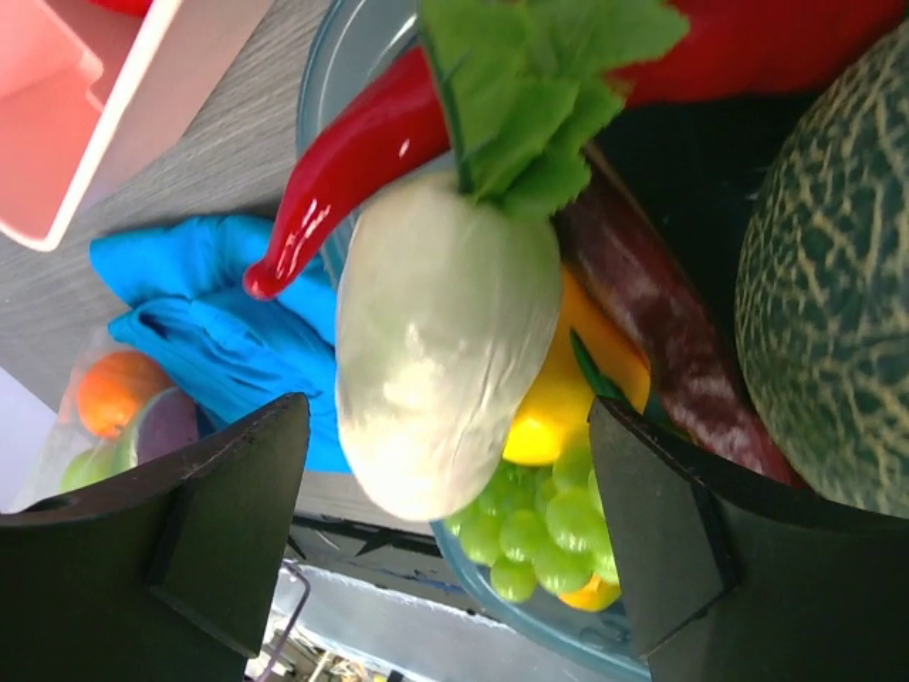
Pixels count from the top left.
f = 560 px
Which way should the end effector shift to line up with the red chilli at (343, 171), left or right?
From what I can see, left.
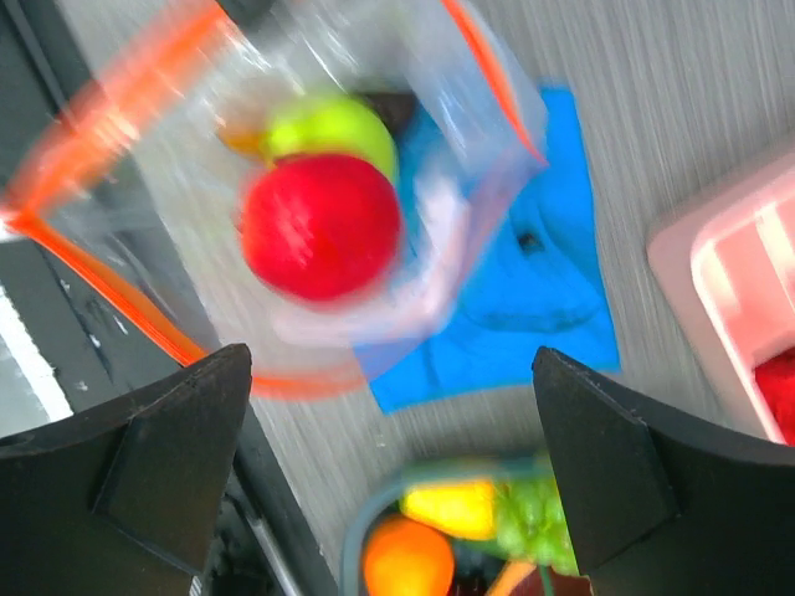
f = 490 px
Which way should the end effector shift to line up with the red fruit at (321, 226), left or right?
From what I can see, left.
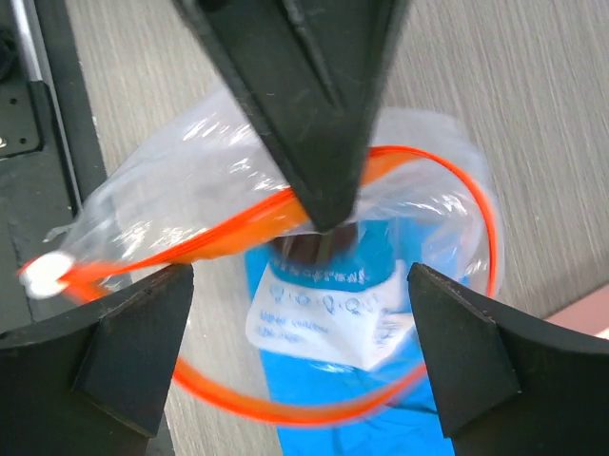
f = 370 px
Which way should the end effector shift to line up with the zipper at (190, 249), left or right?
From what I can see, left.
